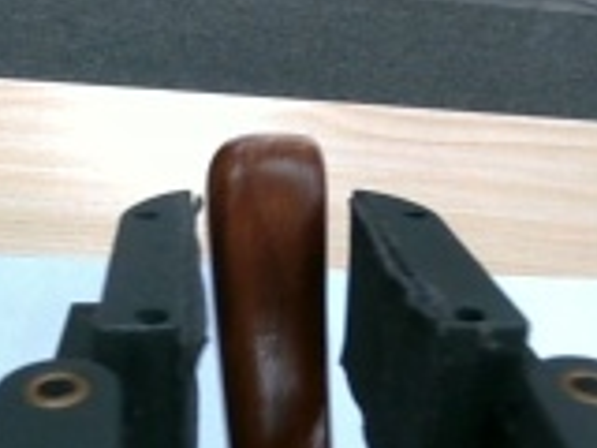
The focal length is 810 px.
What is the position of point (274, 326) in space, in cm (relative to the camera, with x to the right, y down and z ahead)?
(-0.3, 1.1, 8.8)

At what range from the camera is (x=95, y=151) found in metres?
0.280

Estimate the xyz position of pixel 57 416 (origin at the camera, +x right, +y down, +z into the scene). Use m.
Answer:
(-0.019, 0.015, 0.064)

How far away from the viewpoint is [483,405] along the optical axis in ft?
0.241

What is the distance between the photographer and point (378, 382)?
84mm

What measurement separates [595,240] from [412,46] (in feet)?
3.992

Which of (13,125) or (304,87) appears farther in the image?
(304,87)

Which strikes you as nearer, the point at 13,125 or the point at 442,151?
the point at 13,125

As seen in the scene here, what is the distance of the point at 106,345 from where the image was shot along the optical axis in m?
0.072

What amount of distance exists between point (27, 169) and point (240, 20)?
1203 millimetres

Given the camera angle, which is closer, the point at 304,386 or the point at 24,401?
the point at 24,401

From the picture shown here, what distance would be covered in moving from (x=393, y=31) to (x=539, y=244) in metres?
1.250

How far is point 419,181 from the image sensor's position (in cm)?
30.3

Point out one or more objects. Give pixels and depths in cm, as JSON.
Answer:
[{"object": "handle", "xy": [270, 371], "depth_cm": 8.8}]

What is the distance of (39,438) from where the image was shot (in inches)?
2.39

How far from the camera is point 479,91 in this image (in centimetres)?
141.9

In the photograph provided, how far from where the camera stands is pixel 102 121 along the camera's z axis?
0.956 feet

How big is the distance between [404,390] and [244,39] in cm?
135.4
